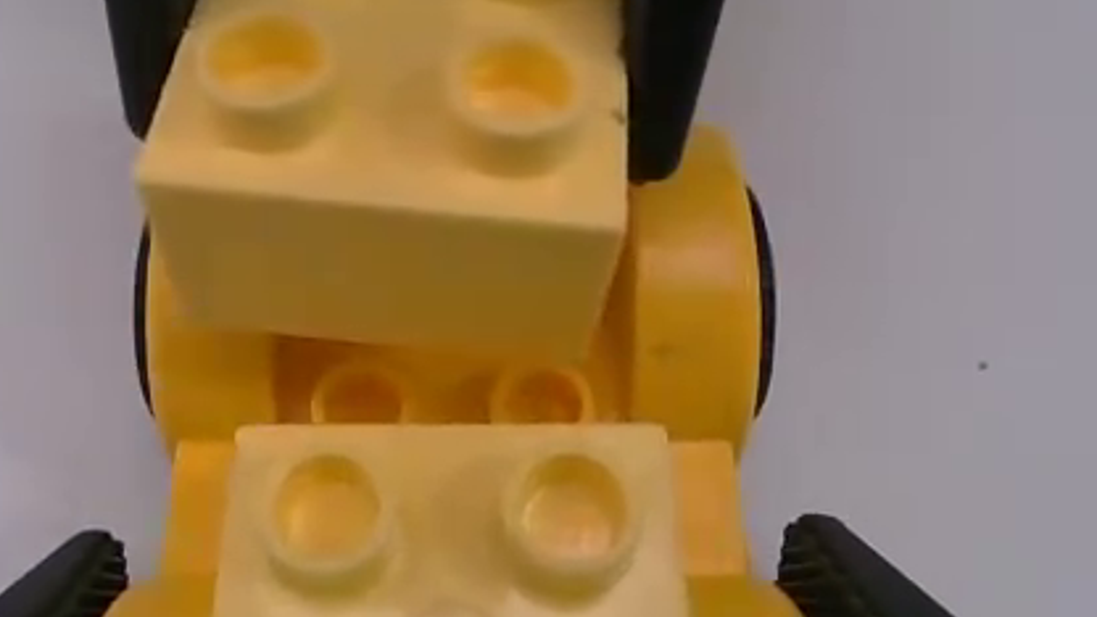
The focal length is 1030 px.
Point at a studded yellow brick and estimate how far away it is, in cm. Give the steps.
Position in the image: (381, 162)
Opposite edges: (166, 84), (623, 124)
Span in pixels = sqrt((623 - 166)**2 + (124 - 84)**2) = 459 px
True span ~ 3.3 cm
Distance = focal length * true span / span in pixels = 1030 * 3.3 / 459 = 7.4 cm
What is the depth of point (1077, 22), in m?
0.15
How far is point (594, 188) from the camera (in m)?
0.07
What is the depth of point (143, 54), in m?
0.08
